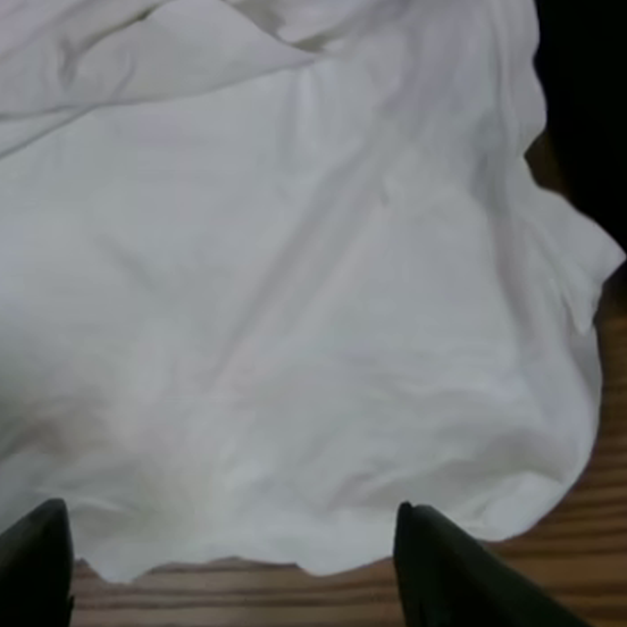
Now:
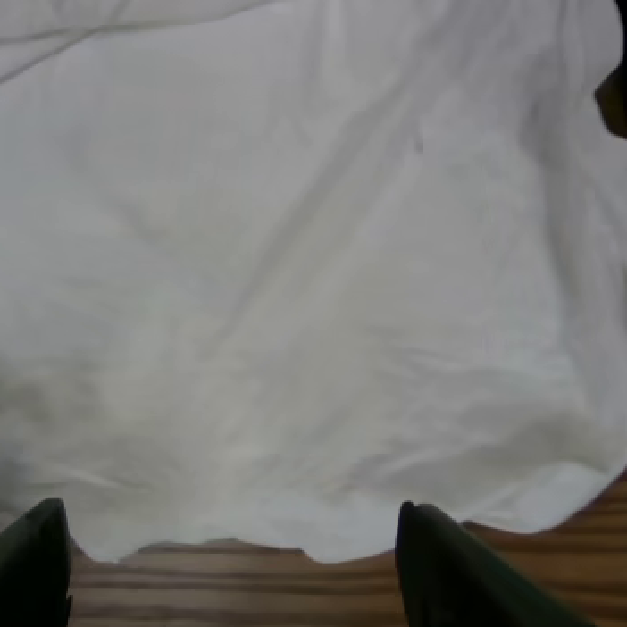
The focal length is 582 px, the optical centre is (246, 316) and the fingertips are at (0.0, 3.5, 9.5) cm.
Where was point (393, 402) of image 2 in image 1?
[372, 424]
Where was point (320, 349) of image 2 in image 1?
[305, 378]
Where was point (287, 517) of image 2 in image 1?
[282, 534]
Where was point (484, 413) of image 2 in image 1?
[454, 431]
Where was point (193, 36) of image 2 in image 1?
[185, 108]
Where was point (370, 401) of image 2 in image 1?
[352, 423]
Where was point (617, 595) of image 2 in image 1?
[584, 595]
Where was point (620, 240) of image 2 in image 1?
[557, 276]
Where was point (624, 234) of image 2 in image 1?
[559, 272]
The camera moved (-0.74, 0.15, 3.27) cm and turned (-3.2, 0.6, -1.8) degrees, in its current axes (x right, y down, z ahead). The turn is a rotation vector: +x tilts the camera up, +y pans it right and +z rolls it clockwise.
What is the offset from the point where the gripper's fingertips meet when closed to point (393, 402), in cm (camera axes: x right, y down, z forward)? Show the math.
Same point in image 1: (372, 424)
Lens distortion: small
With the camera's turn undone = (372, 424) rotated by (3.2, -0.6, 1.8) degrees = (362, 394)
Disparity in x = 362 - 393 = -31 px
Pixels from centre = 362 - 246 = 116 px
Depth = (focal length × move right - pixels from centre × move ahead) / disparity = (582 × (-0.74) - 116 × 3.27) / (-31) = (-430.68 - 379.32) / (-31) = -810 / (-31) = 26.1 cm
Right of the camera = (x - centre x) × depth / focal length = (393 - 246) × 26.1 / 582 = 6.6 cm
Down from the camera = (y - centre y) × depth / focal length = (402 - 316) × 26.1 / 582 = 3.9 cm
Offset = (right, down, depth) - fingertips = (6.6, 3.9, 26.1) - (0.0, 3.5, 9.5) = (6.6, 0.4, 16.6) cm
If I closed now, would that point be between the fingertips? no
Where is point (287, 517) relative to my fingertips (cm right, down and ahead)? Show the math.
Same point in image 1: (282, 534)
Lens distortion: small, but the shift is too small to rely on once the turn is undone
Depth ≈ 29.2 cm
Right of the camera = (x - centre x) × depth / focal length = (287 - 246) × 29.2 / 582 = 2.1 cm
Down from the camera = (y - centre y) × depth / focal length = (517 - 316) × 29.2 / 582 = 10.1 cm
Offset = (right, down, depth) - fingertips = (2.1, 10.1, 29.2) - (0.0, 3.5, 9.5) = (2.1, 6.6, 19.7) cm
If I closed now, would that point be between the fingertips? no
